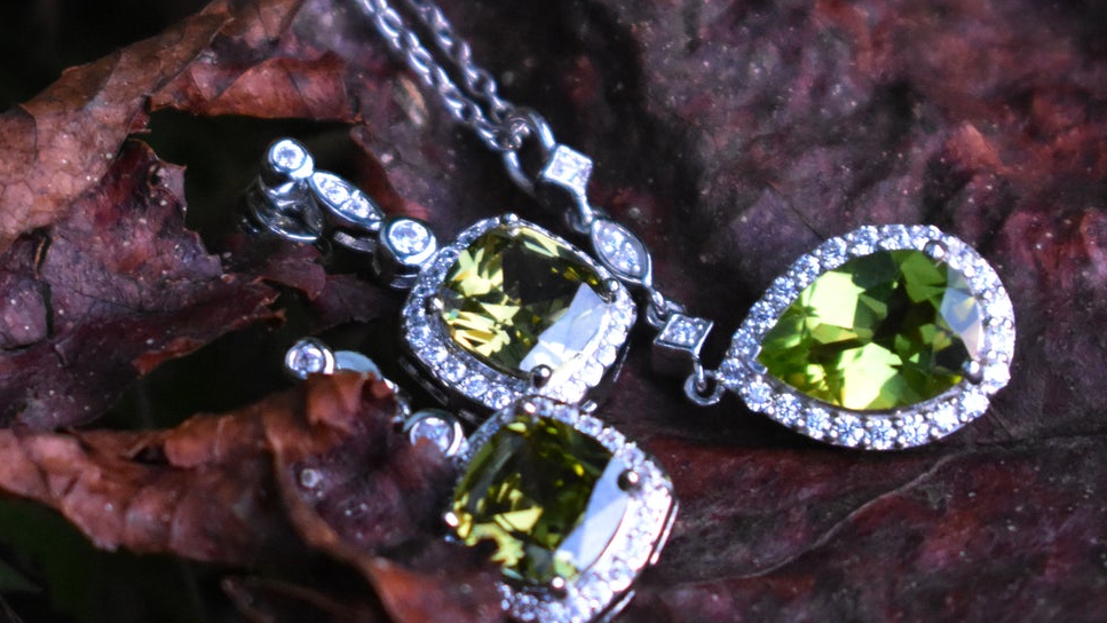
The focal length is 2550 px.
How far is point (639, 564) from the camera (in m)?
0.13
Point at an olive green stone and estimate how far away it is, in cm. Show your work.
Position in the image: (877, 333)
Opposite edges: (758, 357), (979, 310)
Size in pixels = √((979 − 758)² + (357 − 310)²) = 226 px
Physical size ≈ 1.2 cm
Depth = focal length × physical size / size in pixels = 2550 × 1.2 / 226 = 13.5 cm
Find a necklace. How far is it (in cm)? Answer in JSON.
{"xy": [582, 289], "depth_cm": 13.9}
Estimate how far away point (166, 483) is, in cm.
12.0
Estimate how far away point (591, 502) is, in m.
0.13
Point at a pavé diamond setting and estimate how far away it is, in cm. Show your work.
Position in the image: (877, 340)
Opposite edges: (718, 376), (1009, 310)
Size in pixels = √((1009 − 718)² + (376 − 310)²) = 298 px
Physical size ≈ 1.6 cm
Depth = focal length × physical size / size in pixels = 2550 × 1.6 / 298 = 13.7 cm
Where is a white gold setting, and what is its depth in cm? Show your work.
Position in the image: (877, 420)
Opposite edges: (724, 383), (1013, 318)
Size in pixels = √((1013 − 724)² + (383 − 318)²) = 296 px
Physical size ≈ 1.6 cm
Depth = focal length × physical size / size in pixels = 2550 × 1.6 / 296 = 13.8 cm
